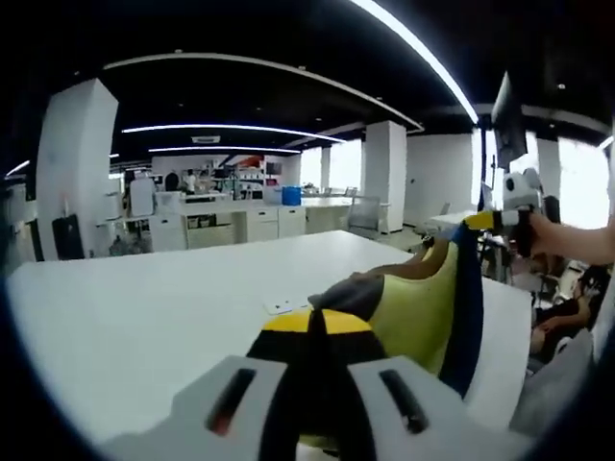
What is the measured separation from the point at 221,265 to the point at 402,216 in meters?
4.758

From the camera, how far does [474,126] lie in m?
3.321

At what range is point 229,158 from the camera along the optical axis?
6.134 meters

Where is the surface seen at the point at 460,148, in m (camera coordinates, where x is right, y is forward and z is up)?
(3.554, 3.781, 1.918)

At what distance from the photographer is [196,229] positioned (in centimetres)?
390.6

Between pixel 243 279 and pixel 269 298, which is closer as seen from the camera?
pixel 269 298

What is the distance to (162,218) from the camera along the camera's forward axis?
168.0cm

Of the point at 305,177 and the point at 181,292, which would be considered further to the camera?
the point at 305,177

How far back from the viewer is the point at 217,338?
0.354 meters

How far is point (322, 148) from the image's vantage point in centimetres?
612.9

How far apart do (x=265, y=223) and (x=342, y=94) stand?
9.104 ft

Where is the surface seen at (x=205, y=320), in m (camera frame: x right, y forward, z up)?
(-0.267, 0.404, -0.227)

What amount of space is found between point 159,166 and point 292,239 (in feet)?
21.330

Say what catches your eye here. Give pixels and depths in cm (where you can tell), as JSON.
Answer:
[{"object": "blue container", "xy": [291, 195], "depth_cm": 274.2}, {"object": "garment", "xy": [418, 307]}, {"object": "bench", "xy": [144, 307]}]

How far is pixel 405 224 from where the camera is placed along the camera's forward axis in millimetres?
5292

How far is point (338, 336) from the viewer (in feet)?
0.281

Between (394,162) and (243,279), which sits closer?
(243,279)

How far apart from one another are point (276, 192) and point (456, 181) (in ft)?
13.778
